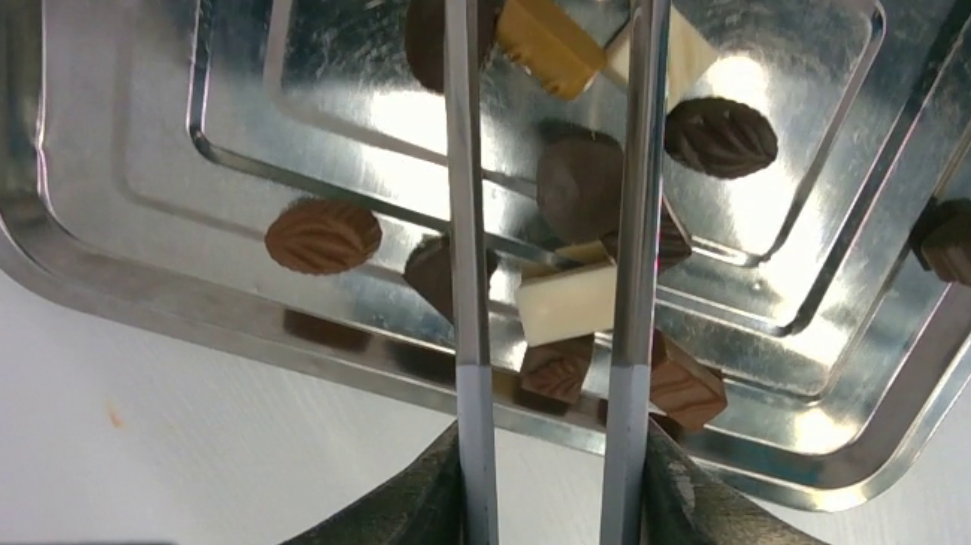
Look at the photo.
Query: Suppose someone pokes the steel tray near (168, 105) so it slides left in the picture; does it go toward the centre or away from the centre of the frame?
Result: away from the centre
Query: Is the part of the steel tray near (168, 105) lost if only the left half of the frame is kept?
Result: no
